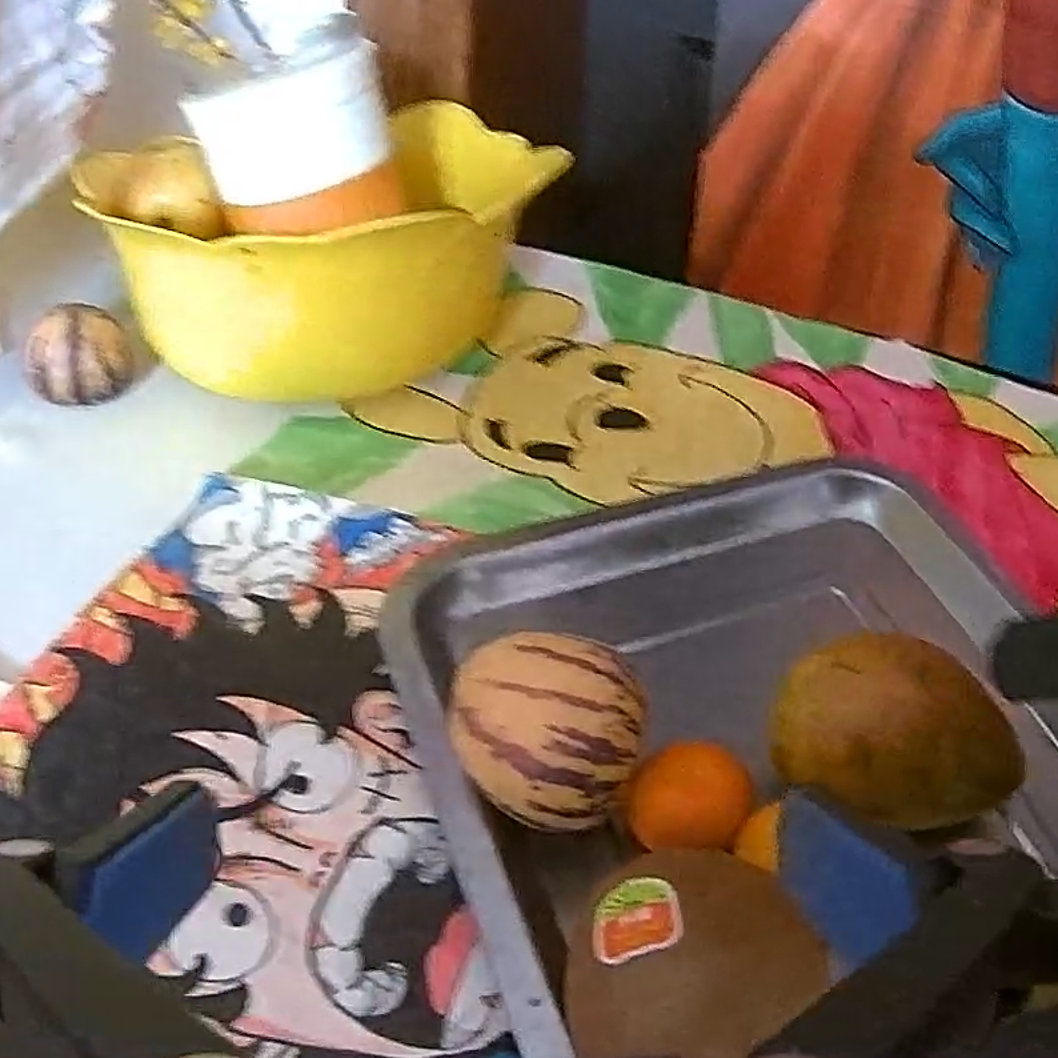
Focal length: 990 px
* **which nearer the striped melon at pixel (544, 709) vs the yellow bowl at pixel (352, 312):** The striped melon
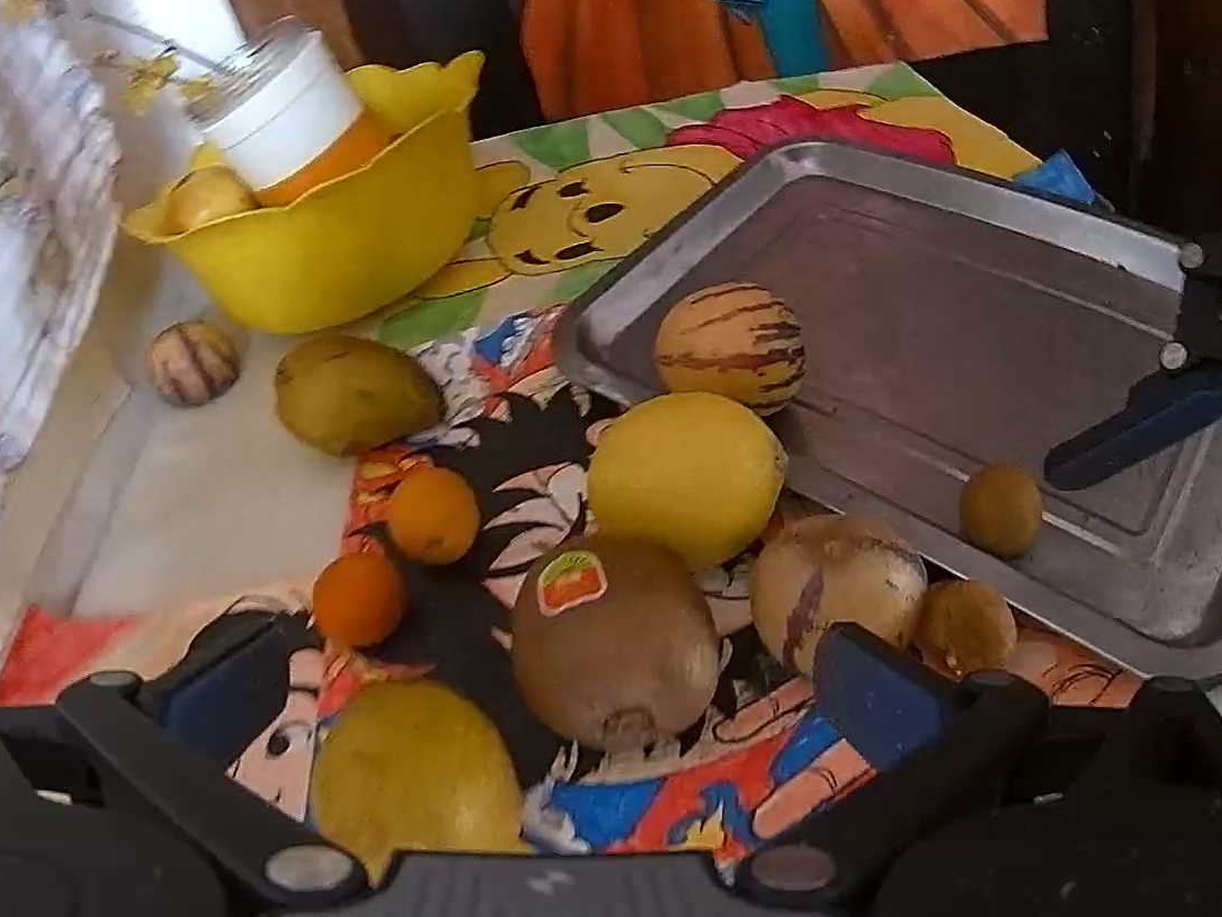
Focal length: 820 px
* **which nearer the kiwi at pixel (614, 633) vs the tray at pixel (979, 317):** The kiwi
